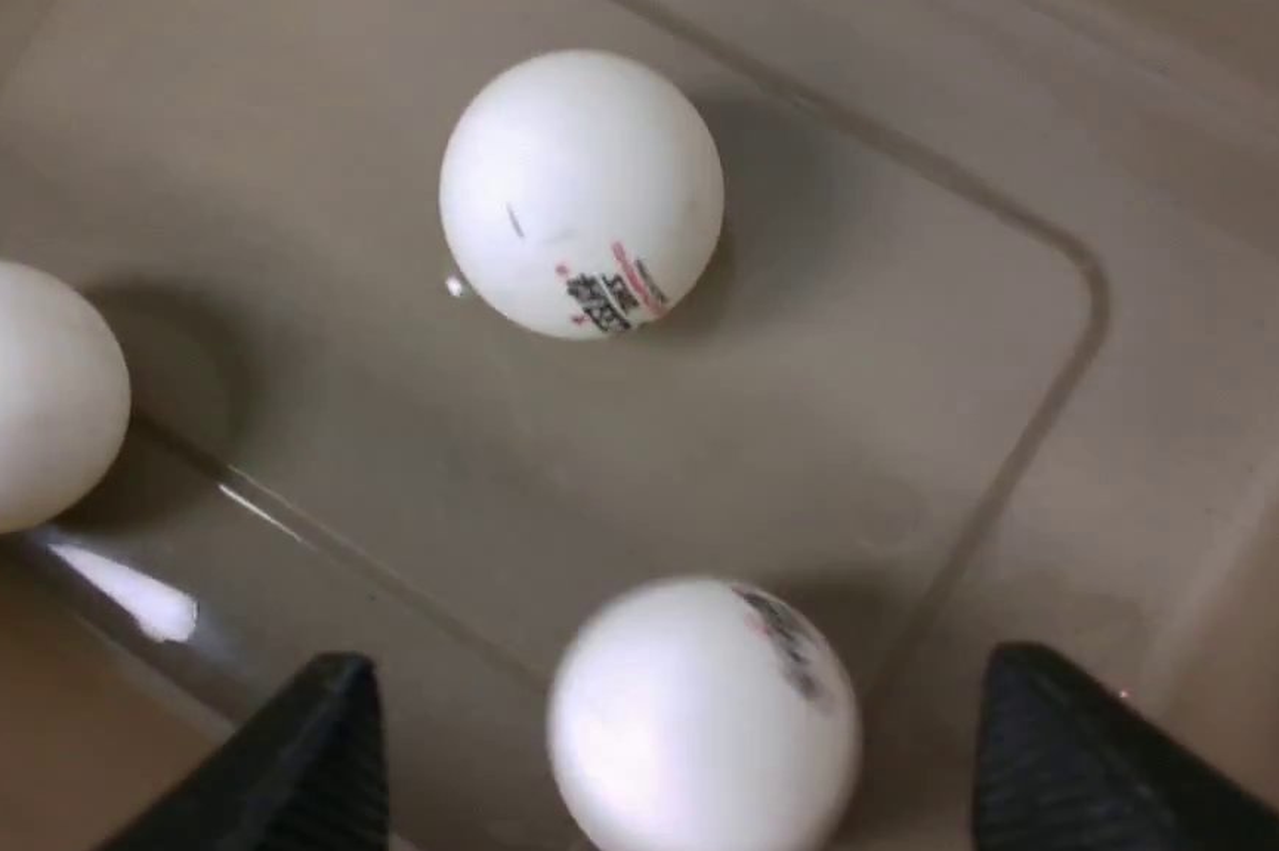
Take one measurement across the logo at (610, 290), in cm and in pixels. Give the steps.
True size ≈ 1.1 cm
Edge pixels: (576, 304), (649, 276)
Apparent size = √((649 − 576)² + (304 − 276)²) = 78 px
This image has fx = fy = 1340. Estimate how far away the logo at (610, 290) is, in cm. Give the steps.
Depth = focal length × true size ÷ apparent size = 1340 × 1.1 ÷ 78 = 18.9 cm
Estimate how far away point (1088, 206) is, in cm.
19.7
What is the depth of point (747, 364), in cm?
20.0
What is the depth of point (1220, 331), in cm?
19.3
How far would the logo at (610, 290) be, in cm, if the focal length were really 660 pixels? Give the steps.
Depth = focal length × true size ÷ apparent size = 660 × 1.1 ÷ 78 = 9.3 cm
